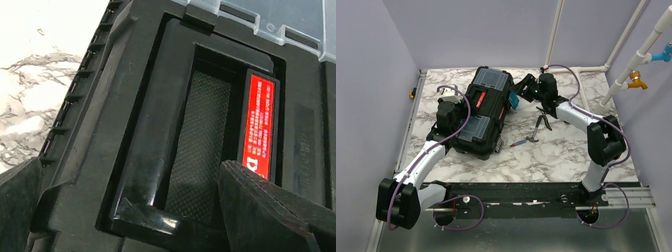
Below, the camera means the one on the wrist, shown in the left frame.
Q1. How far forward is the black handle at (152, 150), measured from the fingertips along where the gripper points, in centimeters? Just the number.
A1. 0.9

